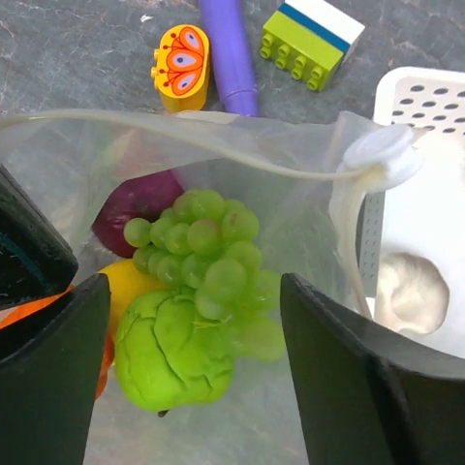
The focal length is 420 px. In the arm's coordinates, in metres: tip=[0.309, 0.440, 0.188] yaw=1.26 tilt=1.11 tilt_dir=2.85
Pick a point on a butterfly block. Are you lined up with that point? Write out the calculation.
Butterfly block: at (181, 63)
Where the gripper would land if lowered straight down: (200, 292)
Error right in the picture ≈ -0.018 m
Error up in the picture ≈ 0.182 m
Picture right, in the arm's axes = (cos(yaw), sin(yaw)) = (cos(1.26), sin(1.26)) = (0.306, 0.952)
Picture up, in the arm's axes = (-sin(yaw), cos(yaw)) = (-0.952, 0.306)
Move = error right · picture right + error up · picture up = -0.018 · (0.306, 0.952) + 0.182 · (-0.952, 0.306) = (-0.179, 0.039) m
New position = tip + move = (0.309, 0.440) + (-0.179, 0.039) = (0.130, 0.479) m
Distance to move = √((-0.179)² + 0.039²) = 0.183 m
Lined up (within 0.02 m)? 0.183 ≥ 0.02, so no
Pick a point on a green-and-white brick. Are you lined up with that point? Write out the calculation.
Green-and-white brick: at (309, 29)
Where the gripper would land if lowered straight down: (200, 292)
Error right in the picture ≈ 0.081 m
Error up in the picture ≈ 0.209 m
Picture right, in the arm's axes = (cos(yaw), sin(yaw)) = (cos(1.26), sin(1.26)) = (0.306, 0.952)
Picture up, in the arm's axes = (-sin(yaw), cos(yaw)) = (-0.952, 0.306)
Move = error right · picture right + error up · picture up = 0.081 · (0.306, 0.952) + 0.209 · (-0.952, 0.306) = (-0.174, 0.141) m
New position = tip + move = (0.309, 0.440) + (-0.174, 0.141) = (0.135, 0.581) m
Distance to move = √((-0.174)² + 0.141²) = 0.224 m
Lined up (within 0.02 m)? 0.224 ≥ 0.02, so no
